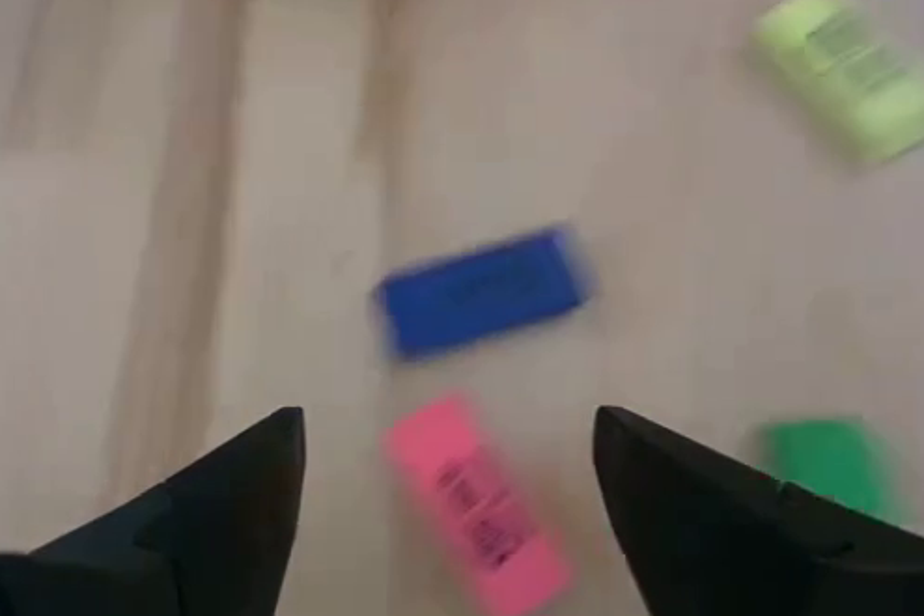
**Which side of the yellow eraser at column 882, row 101, left or right in the camera view, faces away from the blue eraser at column 454, row 301?**
Right.

**If a horizontal line swept down the image from its top edge, which would it touch first, the blue eraser at column 454, row 301 or the yellow eraser at column 882, row 101?**
The yellow eraser.

**For someone opposite the camera, to bring the yellow eraser at column 882, row 101 closer to the blue eraser at column 454, row 301, should I say move it to your right or left?**
Right.

